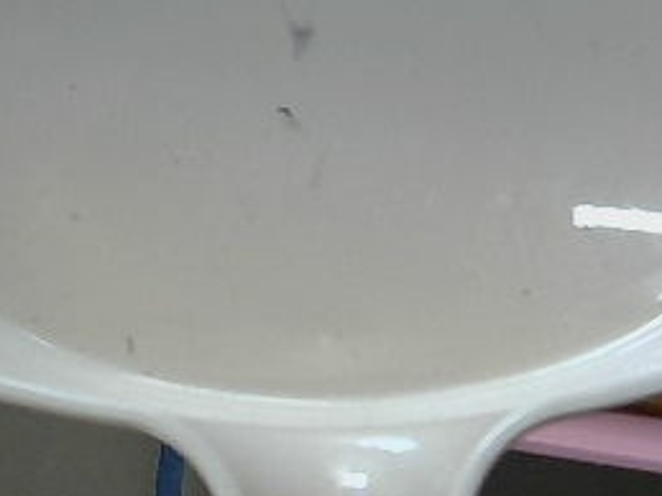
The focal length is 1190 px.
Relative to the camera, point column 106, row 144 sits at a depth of 8.5 inches.
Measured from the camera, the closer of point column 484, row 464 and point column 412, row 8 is point column 484, row 464.
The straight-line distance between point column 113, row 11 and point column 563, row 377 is 4.3 inches.
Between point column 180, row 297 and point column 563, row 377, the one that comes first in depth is point column 563, row 377.
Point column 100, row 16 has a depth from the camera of 8.7 inches.
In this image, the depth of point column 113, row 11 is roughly 8.8 inches.
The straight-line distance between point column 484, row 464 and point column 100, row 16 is 4.8 inches.
